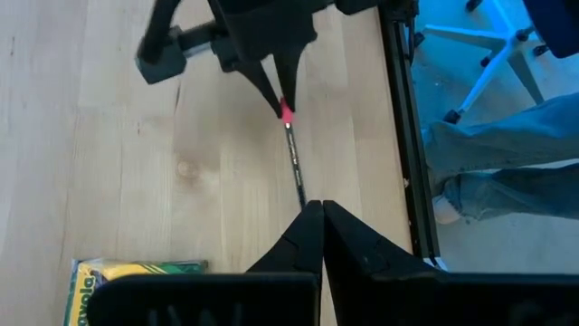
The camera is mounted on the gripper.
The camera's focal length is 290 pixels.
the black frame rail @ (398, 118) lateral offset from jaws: right 108 millimeters
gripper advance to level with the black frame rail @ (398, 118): 230 millimeters
